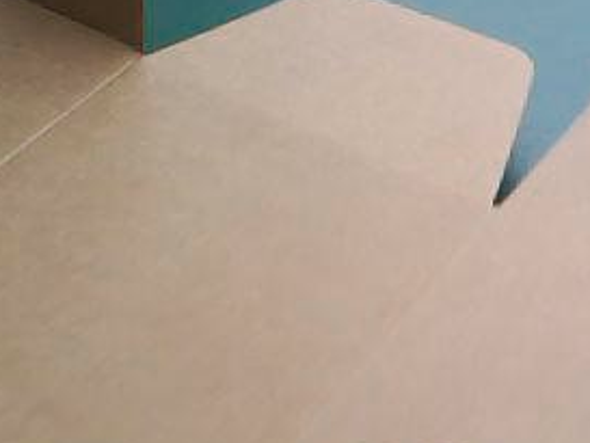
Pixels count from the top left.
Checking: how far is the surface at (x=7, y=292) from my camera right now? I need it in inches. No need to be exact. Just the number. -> 15
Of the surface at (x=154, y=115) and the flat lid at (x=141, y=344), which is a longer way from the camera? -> surface at (x=154, y=115)
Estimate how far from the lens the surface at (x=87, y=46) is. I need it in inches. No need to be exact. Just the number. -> 20
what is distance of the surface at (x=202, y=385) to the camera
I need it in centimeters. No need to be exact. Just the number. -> 35
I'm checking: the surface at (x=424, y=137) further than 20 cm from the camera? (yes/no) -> yes
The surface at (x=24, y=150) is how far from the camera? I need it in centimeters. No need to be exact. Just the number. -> 45
